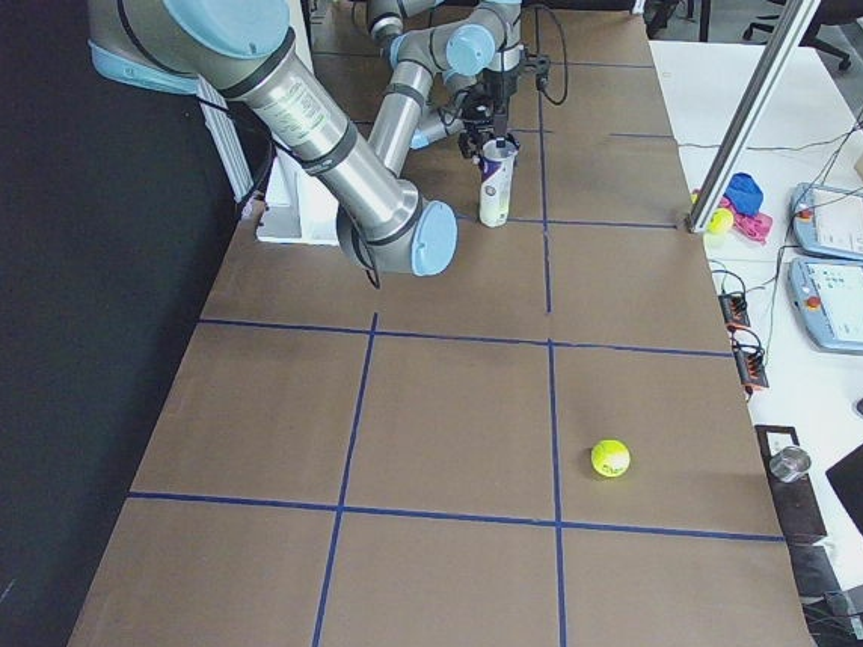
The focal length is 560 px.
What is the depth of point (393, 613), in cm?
92.3
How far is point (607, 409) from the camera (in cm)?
114.4
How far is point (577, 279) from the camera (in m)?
1.35
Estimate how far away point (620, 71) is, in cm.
189.7
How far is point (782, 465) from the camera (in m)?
1.08
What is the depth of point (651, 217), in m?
1.48
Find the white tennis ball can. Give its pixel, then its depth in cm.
(497, 157), 132.2 cm
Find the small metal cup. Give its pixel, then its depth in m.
(788, 463), 1.079 m
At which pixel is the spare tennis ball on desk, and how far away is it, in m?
(721, 220), 1.545 m
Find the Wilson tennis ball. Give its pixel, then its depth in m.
(610, 457), 1.019 m
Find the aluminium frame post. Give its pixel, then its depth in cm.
(786, 33), 102.9 cm
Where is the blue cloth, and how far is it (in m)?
(743, 190), 1.671 m
